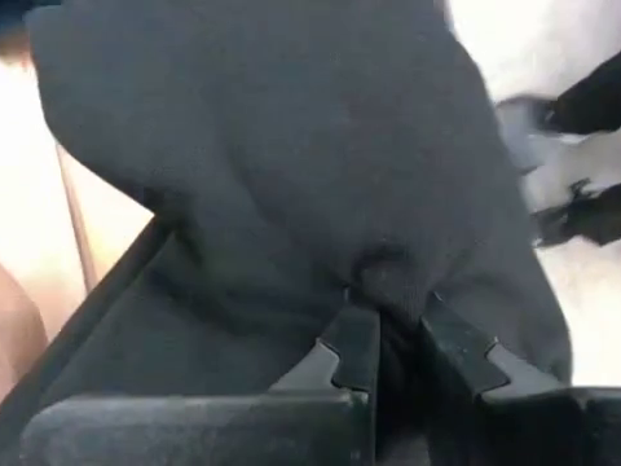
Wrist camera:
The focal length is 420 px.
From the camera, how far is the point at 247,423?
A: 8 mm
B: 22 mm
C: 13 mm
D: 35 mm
D
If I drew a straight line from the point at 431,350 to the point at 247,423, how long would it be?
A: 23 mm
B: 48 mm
B
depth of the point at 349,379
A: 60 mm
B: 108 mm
A
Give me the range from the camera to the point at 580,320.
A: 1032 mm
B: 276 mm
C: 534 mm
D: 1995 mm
A
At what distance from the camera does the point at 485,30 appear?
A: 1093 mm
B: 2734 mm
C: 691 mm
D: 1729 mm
A
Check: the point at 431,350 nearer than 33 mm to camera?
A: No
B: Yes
A
